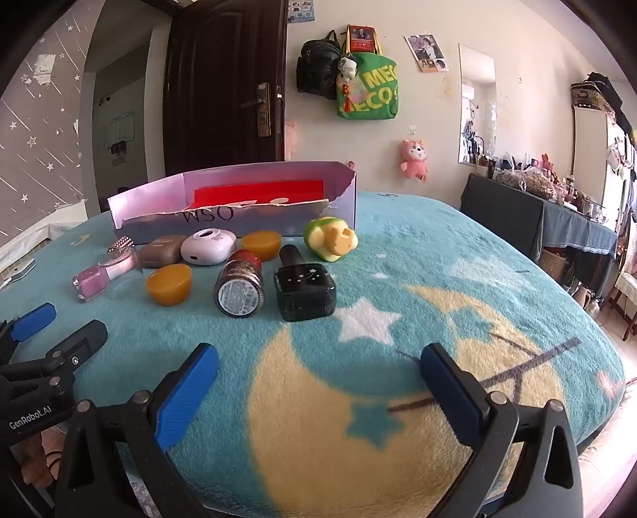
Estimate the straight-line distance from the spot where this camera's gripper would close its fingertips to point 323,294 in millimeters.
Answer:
27

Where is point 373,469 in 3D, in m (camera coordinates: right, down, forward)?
(0.019, 0.068, 0.064)

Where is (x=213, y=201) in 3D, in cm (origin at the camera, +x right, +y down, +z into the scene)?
(-20.1, -14.3, 41.9)

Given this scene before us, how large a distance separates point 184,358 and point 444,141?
1.581 m

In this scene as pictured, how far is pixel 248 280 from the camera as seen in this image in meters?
0.132

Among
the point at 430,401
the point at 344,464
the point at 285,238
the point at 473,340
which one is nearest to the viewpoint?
the point at 344,464

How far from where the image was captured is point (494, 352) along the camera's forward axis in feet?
0.351

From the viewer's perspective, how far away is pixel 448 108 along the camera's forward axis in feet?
3.448

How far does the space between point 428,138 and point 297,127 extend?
76.0 centimetres

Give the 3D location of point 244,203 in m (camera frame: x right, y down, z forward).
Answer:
(-0.130, -0.128, 0.398)

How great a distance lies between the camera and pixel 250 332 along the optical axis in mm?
129

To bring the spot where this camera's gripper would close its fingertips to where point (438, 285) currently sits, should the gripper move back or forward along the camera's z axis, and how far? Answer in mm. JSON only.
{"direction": "forward", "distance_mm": 39}

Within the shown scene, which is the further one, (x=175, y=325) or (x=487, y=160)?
(x=487, y=160)

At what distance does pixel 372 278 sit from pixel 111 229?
1.528 ft

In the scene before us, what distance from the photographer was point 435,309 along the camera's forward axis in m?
0.144

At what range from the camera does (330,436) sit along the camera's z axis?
7.8 centimetres

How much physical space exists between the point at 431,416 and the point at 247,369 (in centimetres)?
8.6

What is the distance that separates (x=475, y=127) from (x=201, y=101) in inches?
63.00

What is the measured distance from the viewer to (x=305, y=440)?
0.251 feet

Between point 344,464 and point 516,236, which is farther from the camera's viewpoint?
point 516,236

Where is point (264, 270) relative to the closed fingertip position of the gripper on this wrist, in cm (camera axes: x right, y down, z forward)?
(-4.4, -4.1, 6.2)

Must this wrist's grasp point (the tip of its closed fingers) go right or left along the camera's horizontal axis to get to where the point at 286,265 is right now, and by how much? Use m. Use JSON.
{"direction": "left", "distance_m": 0.023}

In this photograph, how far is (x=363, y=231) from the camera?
27.2 cm

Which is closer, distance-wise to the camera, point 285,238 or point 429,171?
point 285,238

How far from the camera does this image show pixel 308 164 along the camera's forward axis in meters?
0.408

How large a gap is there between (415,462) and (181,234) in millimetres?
285

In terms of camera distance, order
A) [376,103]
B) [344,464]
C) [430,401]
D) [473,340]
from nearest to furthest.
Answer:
[344,464]
[430,401]
[473,340]
[376,103]
